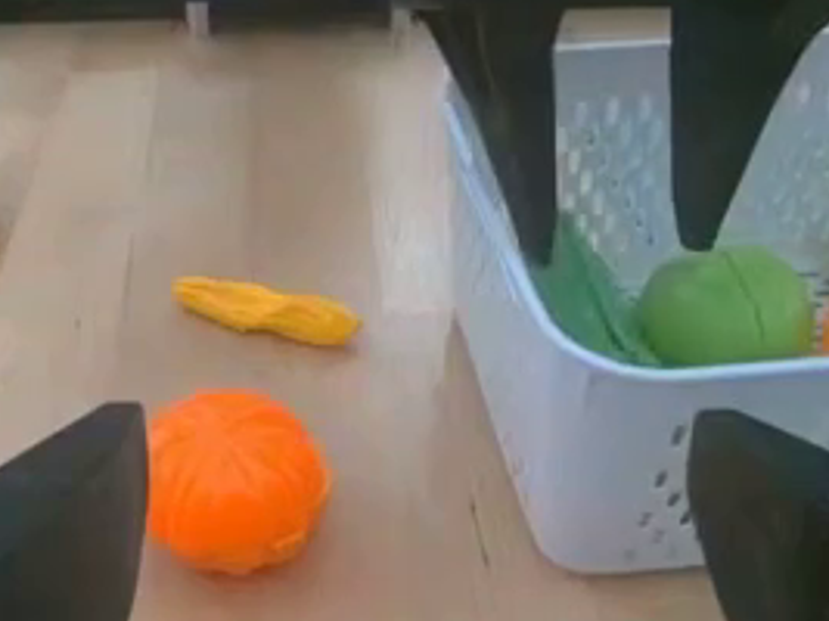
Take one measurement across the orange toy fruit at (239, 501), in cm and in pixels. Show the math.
Actual size ≈ 4.8 cm
Endpoints: (239, 392), (239, 572)
Size in pixels = 572 − 392 = 180 px
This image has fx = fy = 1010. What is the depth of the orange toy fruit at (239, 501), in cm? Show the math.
Distance = focal length × actual size ÷ size in pixels = 1010 × 4.8 ÷ 180 = 26.9 cm
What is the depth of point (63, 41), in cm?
53.0
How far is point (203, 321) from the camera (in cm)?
35.6
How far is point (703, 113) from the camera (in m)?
0.27
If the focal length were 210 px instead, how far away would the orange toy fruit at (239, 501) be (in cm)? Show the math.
Distance = focal length × actual size ÷ size in pixels = 210 × 4.8 ÷ 180 = 5.6 cm
